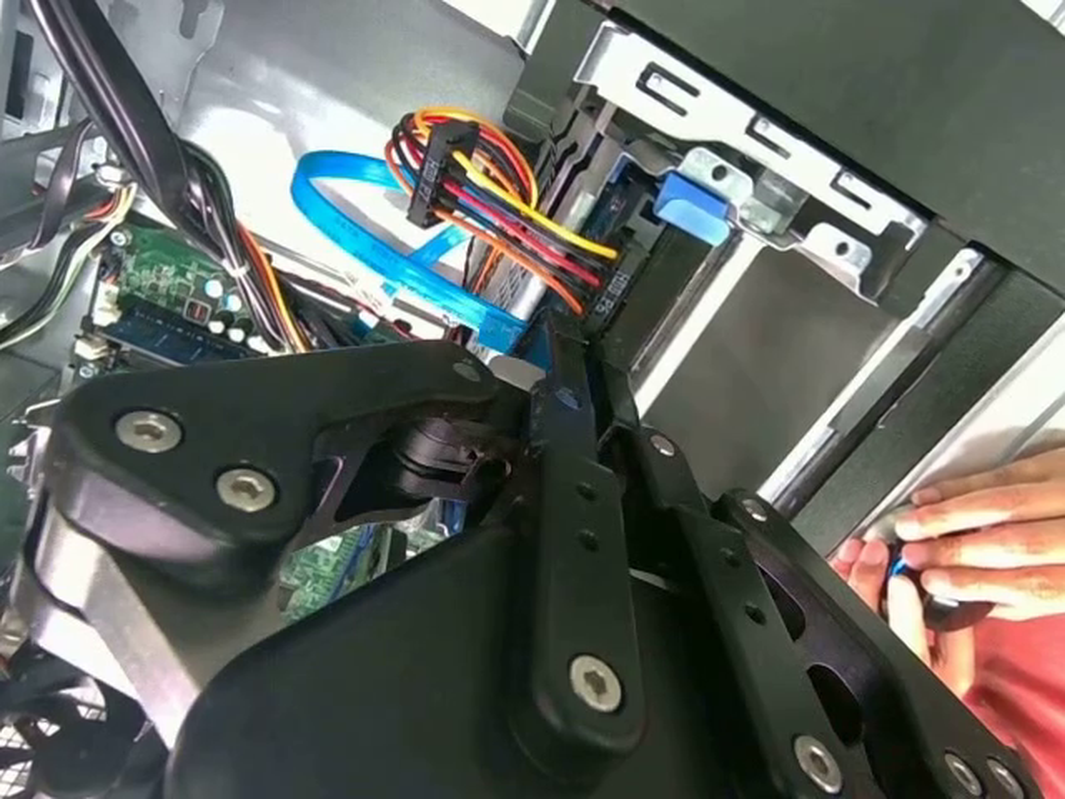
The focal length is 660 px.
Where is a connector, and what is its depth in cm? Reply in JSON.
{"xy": [453, 137], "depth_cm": 14.6}
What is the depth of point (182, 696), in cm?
6.1
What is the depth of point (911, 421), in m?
0.16
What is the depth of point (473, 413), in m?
0.11
